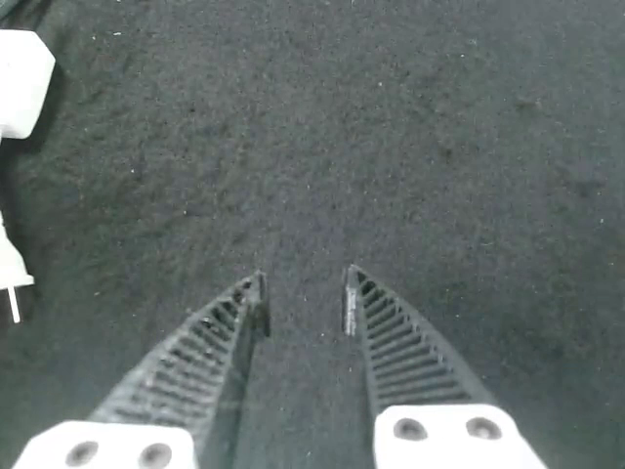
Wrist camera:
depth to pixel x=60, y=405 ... 0.18 meters
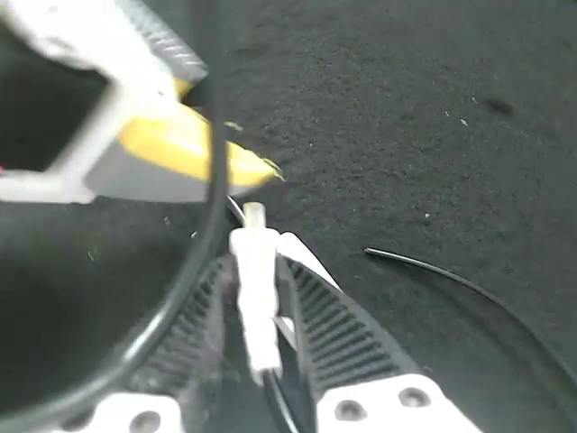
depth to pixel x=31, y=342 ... 0.17 meters
